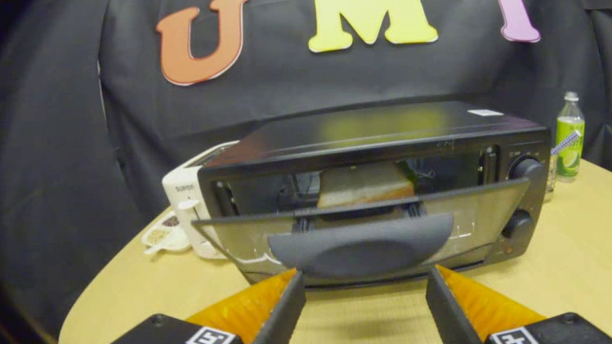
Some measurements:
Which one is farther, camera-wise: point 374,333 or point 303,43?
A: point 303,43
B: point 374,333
A
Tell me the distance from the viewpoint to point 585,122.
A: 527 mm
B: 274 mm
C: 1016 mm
A
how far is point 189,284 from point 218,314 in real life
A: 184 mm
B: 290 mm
B
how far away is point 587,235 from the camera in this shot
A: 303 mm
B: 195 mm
B
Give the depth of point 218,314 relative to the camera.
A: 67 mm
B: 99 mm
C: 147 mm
B
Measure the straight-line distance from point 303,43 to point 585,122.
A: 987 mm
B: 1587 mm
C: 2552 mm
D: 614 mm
A
